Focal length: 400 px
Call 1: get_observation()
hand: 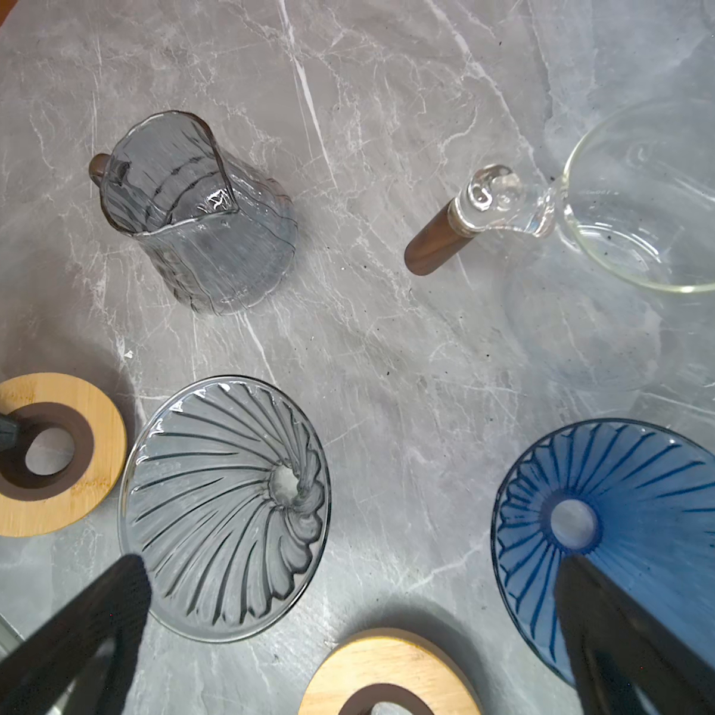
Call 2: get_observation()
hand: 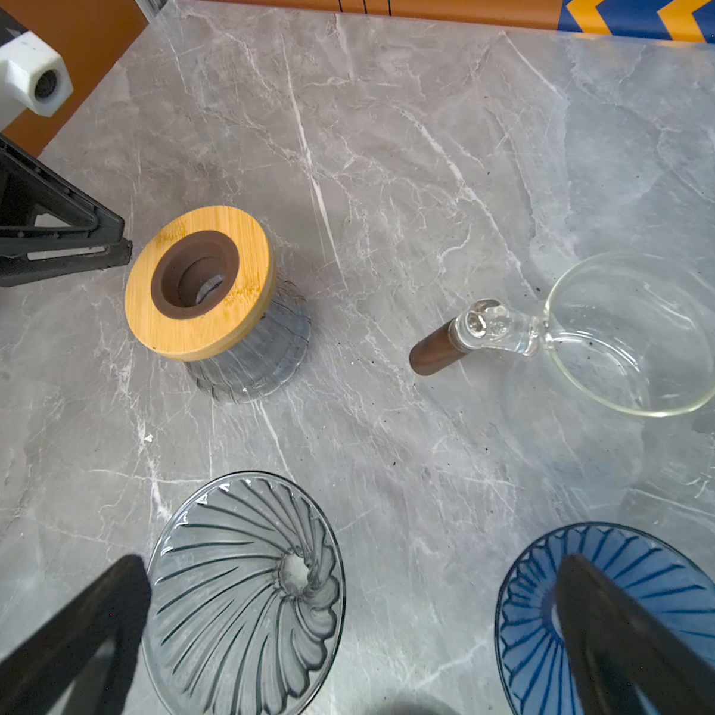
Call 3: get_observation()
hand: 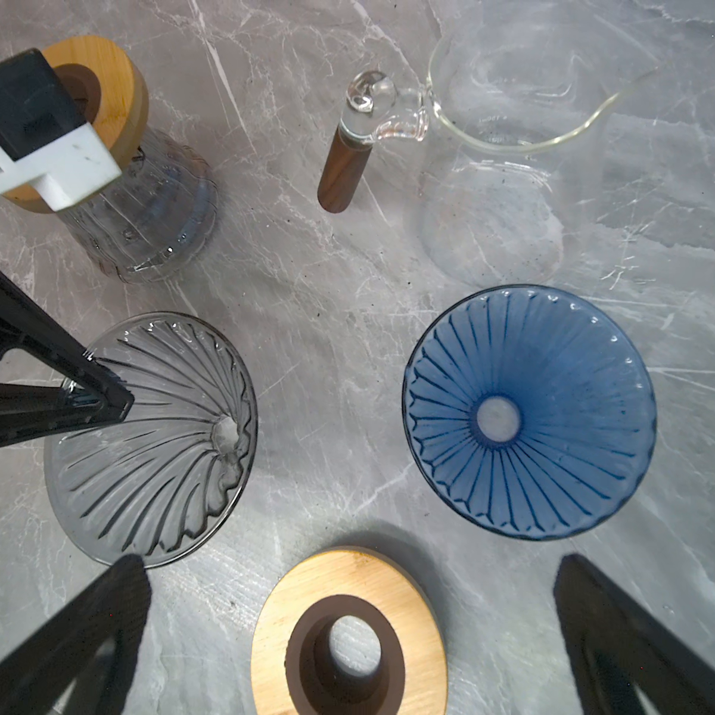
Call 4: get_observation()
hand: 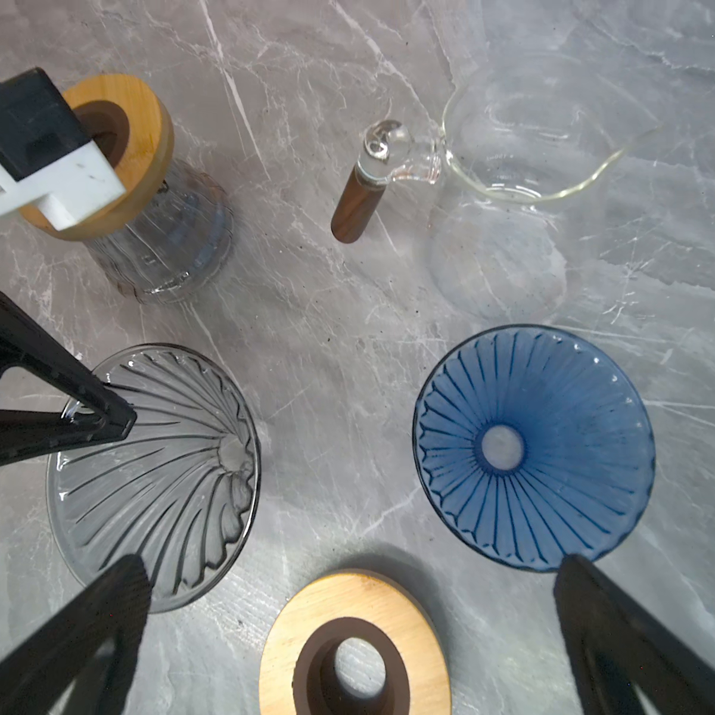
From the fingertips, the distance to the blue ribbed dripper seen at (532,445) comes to 0.16 metres.
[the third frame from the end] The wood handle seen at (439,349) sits 0.15 metres from the gripper's fingertips.
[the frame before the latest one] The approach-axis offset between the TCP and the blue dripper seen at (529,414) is 0.11 metres.
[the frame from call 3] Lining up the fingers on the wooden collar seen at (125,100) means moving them 0.12 metres to the left and 0.10 metres up.
